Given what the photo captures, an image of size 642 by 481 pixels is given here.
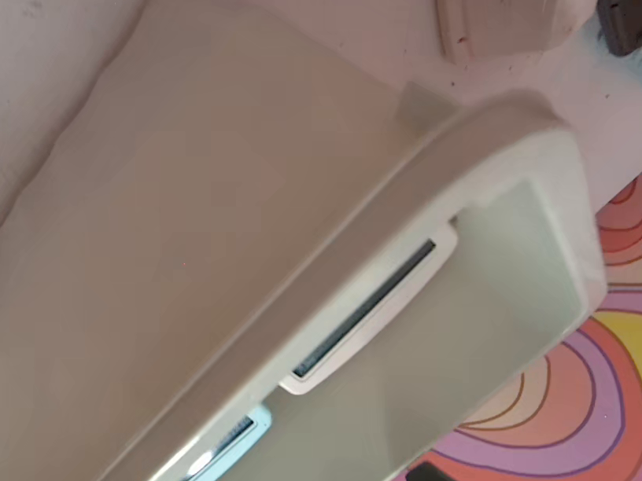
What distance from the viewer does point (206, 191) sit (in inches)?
5.46

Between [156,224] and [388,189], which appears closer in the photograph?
[388,189]

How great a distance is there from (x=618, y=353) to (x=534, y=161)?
76.6 centimetres

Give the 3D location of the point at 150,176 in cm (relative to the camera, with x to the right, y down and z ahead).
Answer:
(-5.2, -1.9, 15.5)

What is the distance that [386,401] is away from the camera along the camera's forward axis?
0.30m

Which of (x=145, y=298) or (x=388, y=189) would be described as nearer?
(x=388, y=189)

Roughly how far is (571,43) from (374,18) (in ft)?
0.69

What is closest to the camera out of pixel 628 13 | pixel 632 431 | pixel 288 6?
pixel 288 6

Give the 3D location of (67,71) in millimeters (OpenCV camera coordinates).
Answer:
(-98, -63, 189)

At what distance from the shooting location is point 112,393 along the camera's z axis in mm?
128

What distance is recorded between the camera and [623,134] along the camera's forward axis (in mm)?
637

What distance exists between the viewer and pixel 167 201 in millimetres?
146

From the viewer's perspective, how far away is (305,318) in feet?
0.35

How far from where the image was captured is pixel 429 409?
0.965 feet

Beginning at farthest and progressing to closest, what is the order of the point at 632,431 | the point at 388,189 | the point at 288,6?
the point at 632,431 → the point at 288,6 → the point at 388,189

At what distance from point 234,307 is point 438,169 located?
4.9 cm

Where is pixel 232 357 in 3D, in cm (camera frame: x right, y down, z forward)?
(-1.9, 2.3, 11.1)

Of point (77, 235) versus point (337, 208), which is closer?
point (337, 208)

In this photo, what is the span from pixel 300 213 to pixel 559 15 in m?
0.25

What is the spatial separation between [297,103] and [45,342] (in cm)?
10.3

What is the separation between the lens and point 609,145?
638 millimetres

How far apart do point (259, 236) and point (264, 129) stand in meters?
0.03

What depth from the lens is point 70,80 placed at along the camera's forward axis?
0.19m
